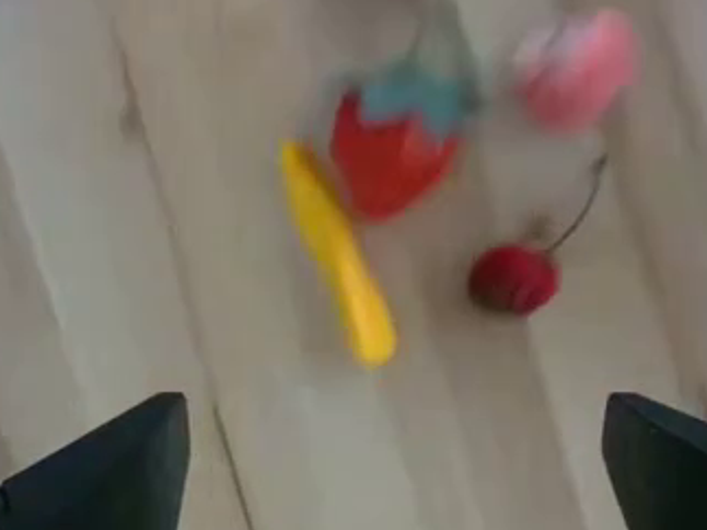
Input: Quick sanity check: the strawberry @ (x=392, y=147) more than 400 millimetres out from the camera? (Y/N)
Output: N.
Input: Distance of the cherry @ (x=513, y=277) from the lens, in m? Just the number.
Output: 0.182
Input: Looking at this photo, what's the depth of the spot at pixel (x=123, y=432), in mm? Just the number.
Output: 88
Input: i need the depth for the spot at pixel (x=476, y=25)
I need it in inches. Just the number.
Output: 7.7
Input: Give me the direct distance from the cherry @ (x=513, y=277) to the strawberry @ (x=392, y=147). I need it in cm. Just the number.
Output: 4.6
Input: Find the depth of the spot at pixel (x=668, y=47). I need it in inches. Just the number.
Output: 7.4
